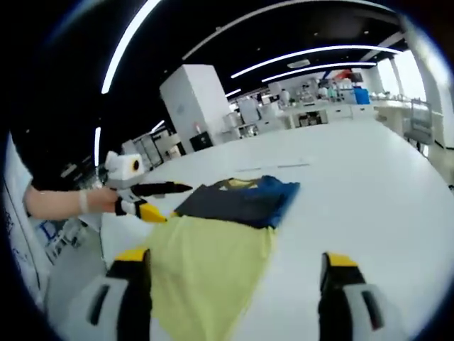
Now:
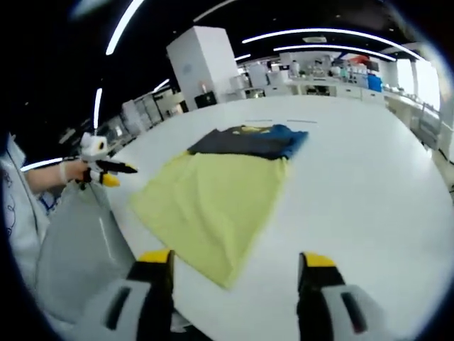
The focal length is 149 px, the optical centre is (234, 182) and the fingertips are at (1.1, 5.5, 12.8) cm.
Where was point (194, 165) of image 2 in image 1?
[180, 231]
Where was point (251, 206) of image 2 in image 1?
[232, 291]
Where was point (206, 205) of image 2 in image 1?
[189, 286]
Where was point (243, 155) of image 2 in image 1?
[229, 222]
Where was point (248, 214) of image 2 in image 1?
[228, 301]
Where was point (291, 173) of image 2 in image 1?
[280, 243]
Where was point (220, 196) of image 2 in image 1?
[203, 276]
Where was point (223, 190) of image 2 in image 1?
[205, 268]
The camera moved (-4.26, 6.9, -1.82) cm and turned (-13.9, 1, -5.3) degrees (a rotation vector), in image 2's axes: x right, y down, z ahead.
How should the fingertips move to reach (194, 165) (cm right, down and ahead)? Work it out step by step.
Match in image 1: (180, 231)
Lens distortion: too large to triangulate
Estimated depth ≈ 35.3 cm
Right of the camera ≈ -9.8 cm
Down from the camera ≈ -4.2 cm
Offset = (right, down, depth) - fingertips = (-9.8, -4.2, 35.3) - (1.1, 5.5, 12.8) = (-10.9, -9.7, 22.5) cm
If I closed now, would that point be between the fingertips? no
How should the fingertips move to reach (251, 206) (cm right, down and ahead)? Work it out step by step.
Match in image 1: (232, 291)
Lens distortion: too large to triangulate
Estimated depth ≈ 21.6 cm
Right of the camera = (x - centre x) × depth / focal length = (251 - 234) × 21.6 / 149 = 2.5 cm
Down from the camera = (y - centre y) × depth / focal length = (206 - 182) × 21.6 / 149 = 3.5 cm
Offset = (right, down, depth) - fingertips = (2.5, 3.5, 21.6) - (1.1, 5.5, 12.8) = (1.4, -2.0, 8.8) cm
If I closed now, would that point be between the fingertips? no
